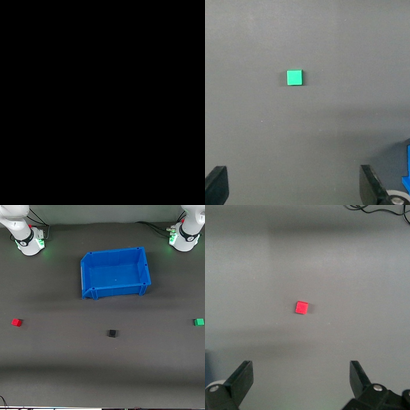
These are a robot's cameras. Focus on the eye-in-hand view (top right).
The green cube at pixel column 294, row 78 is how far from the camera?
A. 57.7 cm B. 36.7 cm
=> A.
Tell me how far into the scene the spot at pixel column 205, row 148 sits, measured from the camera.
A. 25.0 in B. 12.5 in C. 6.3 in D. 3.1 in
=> A.
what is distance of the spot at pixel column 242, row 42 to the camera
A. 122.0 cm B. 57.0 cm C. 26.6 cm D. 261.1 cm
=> B.
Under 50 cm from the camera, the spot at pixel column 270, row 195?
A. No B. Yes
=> A.
